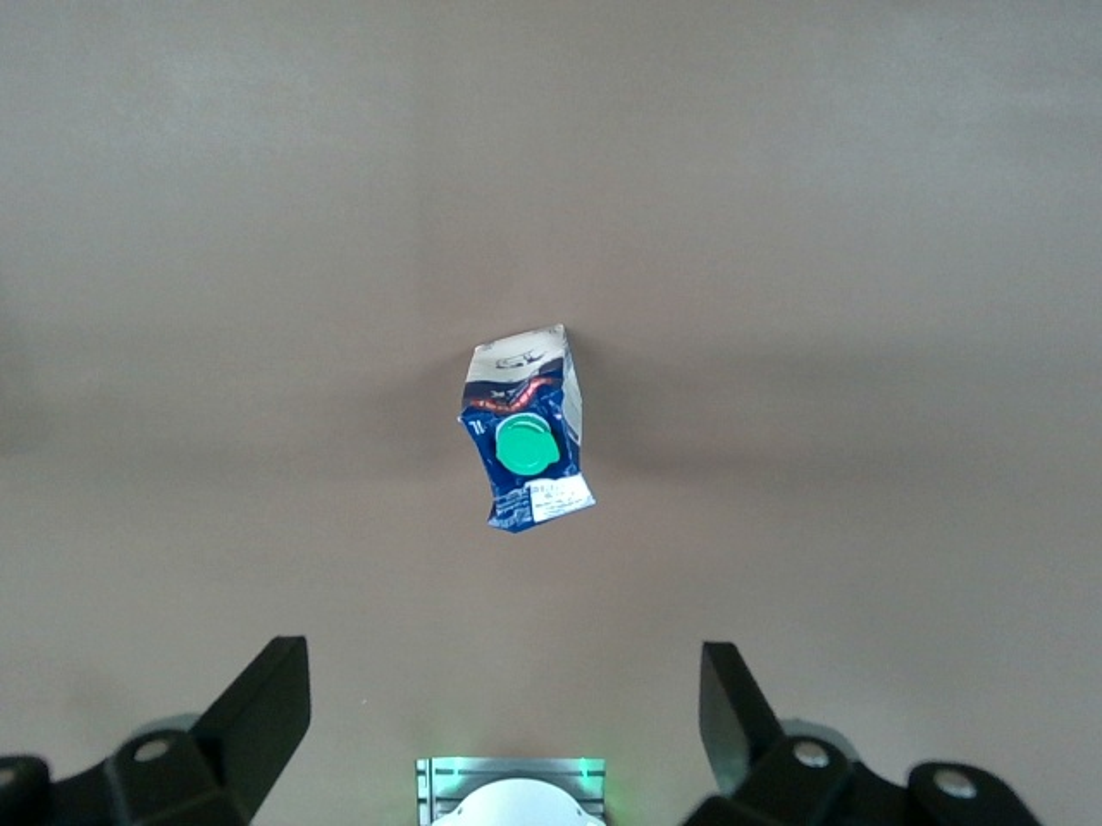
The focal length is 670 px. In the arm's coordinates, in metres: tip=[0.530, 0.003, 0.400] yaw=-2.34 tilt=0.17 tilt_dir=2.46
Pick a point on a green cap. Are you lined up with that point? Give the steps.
Green cap: pixel (526, 448)
Where the gripper would land: (524, 414)
Gap right in the picture ≈ 0.000 m
Gap up in the picture ≈ -0.016 m
Picture right, in the arm's axes = (cos(yaw), sin(yaw)) = (cos(-2.34), sin(-2.34)) = (-0.696, -0.718)
Picture up, in the arm's axes = (-sin(yaw), cos(yaw)) = (0.718, -0.696)
Move = gap right · picture right + gap up · picture up = 0.000 · (-0.696, -0.718) + (-0.016) · (0.718, -0.696) = (-0.011, 0.011) m
Target = tip + move = (0.530, 0.003) + (-0.011, 0.011) = (0.519, 0.014) m
Length of the move = √((-0.011)² + 0.011²) = 0.016 m
Lined up (within 0.02 m)? 0.016 < 0.02, so yes
